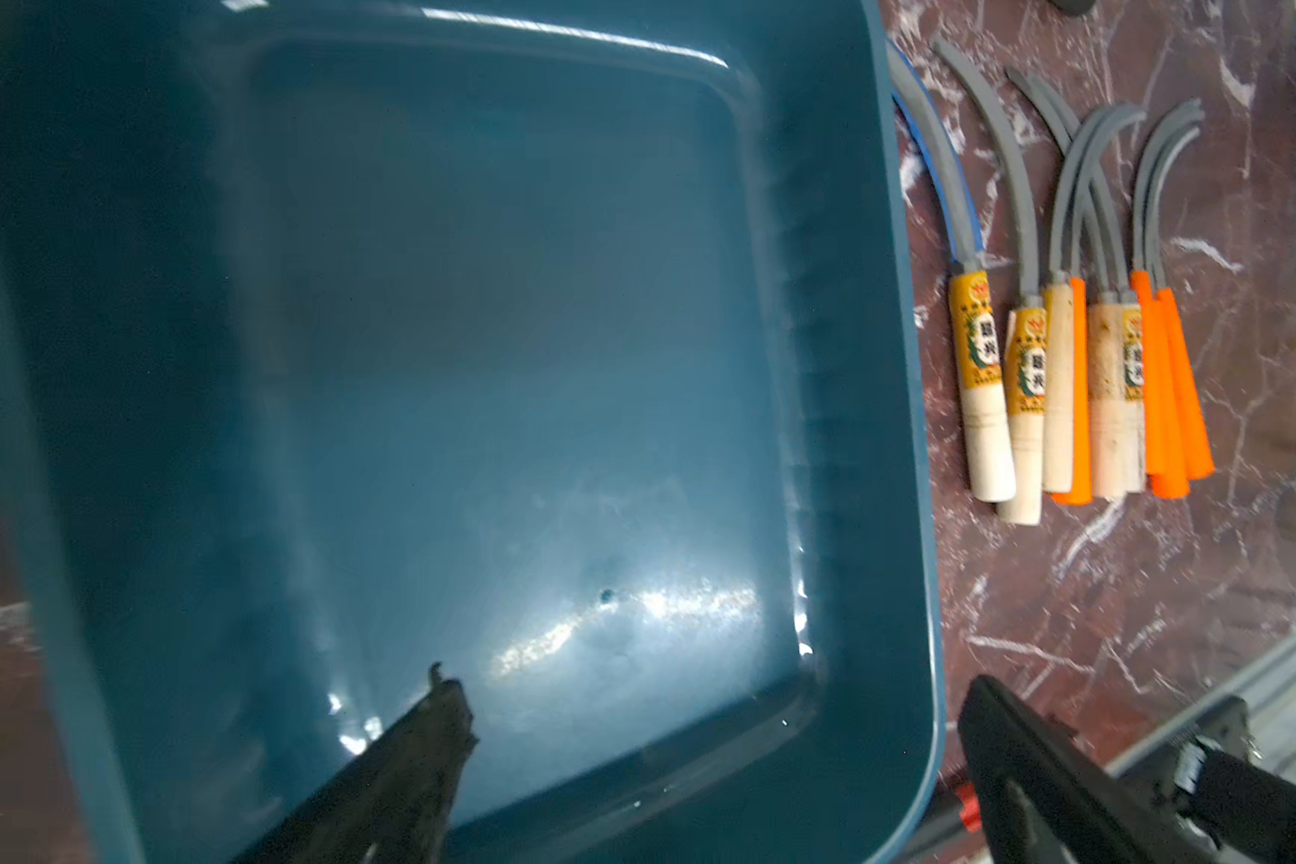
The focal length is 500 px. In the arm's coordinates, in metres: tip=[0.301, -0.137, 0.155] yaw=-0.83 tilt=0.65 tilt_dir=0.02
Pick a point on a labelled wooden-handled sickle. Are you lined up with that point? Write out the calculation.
Labelled wooden-handled sickle: at (969, 289)
Going straight down, the gripper lands at: (575, 542)
Gap right in the picture ≈ 0.224 m
Gap up in the picture ≈ 0.118 m
Picture right, in the arm's axes = (cos(yaw), sin(yaw)) = (cos(-0.83), sin(-0.83)) = (0.675, -0.738)
Picture up, in the arm's axes = (-sin(yaw), cos(yaw)) = (0.738, 0.675)
Move = gap right · picture right + gap up · picture up = 0.224 · (0.675, -0.738) + 0.118 · (0.738, 0.675) = (0.238, -0.086) m
Goal = tip + move = (0.301, -0.137) + (0.238, -0.086) = (0.539, -0.223) m
Length of the move = √(0.238² + (-0.086)²) = 0.253 m
Lined up (within 0.02 m)? 0.253 ≥ 0.02, so no
